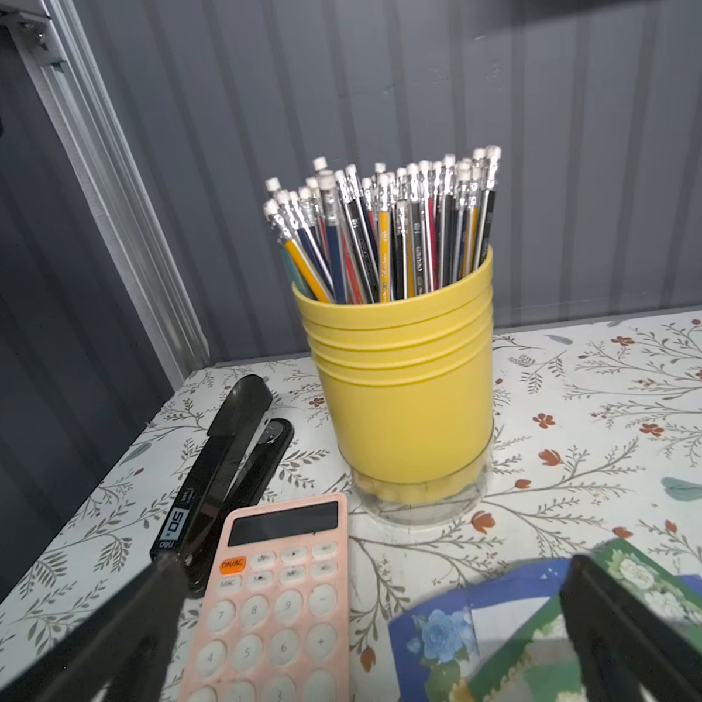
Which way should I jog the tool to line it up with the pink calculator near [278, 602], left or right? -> left
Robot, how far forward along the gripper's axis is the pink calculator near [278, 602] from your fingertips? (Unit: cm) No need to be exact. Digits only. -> 7
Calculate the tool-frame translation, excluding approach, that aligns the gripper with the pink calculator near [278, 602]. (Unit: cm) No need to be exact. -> left: 5 / down: 13
